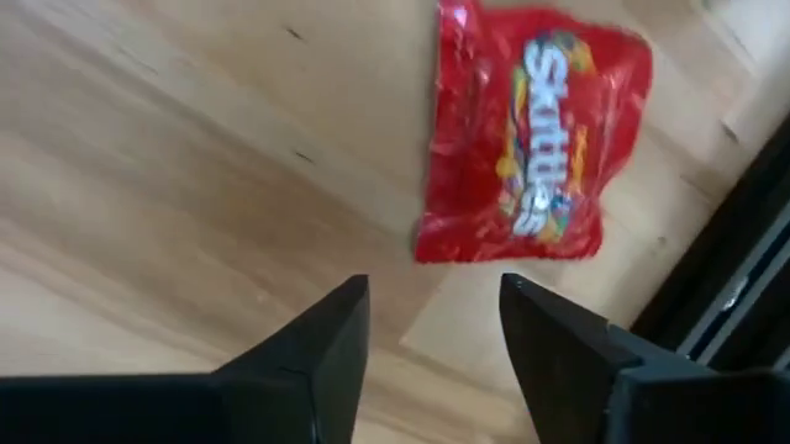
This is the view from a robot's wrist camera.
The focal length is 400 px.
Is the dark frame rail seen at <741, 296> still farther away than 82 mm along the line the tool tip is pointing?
No

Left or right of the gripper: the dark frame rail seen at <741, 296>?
Right

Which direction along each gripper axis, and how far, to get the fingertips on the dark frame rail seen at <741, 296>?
120 mm to the right / 26 mm down / 39 mm forward

